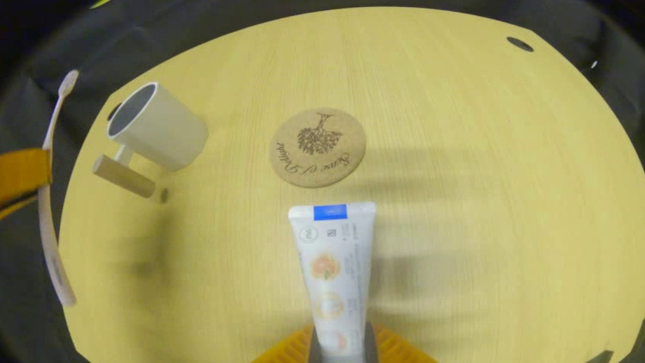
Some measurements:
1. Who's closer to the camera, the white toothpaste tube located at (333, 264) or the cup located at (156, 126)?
The white toothpaste tube
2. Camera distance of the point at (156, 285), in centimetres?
20.8 cm
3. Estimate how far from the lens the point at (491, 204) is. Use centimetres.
17.6 cm
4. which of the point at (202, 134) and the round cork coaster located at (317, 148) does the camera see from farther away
The point at (202, 134)
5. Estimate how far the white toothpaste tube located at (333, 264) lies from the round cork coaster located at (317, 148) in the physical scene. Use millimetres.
147 mm
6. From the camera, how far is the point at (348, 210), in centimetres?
10.3 cm
